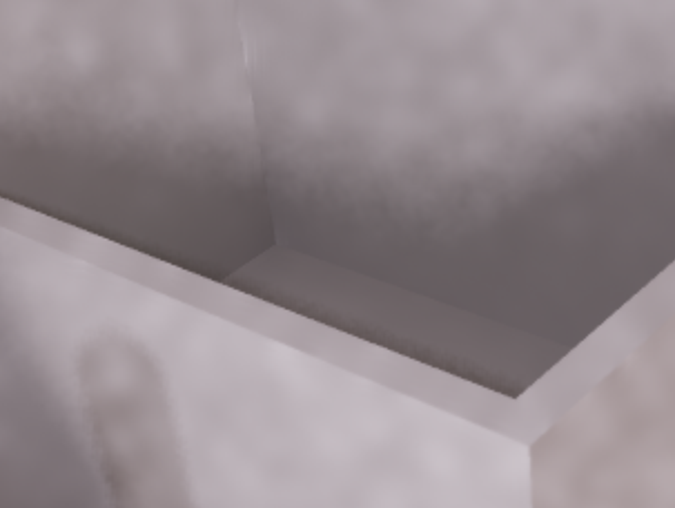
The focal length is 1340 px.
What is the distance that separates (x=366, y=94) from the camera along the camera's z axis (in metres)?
0.689

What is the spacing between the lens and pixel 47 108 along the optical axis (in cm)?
64.5

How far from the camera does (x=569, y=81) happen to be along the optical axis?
60.0 cm

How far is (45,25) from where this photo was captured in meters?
0.633

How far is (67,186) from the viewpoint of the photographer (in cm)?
66.7

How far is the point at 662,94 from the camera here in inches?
22.48

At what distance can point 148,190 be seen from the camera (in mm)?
709

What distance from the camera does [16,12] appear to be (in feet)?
2.028
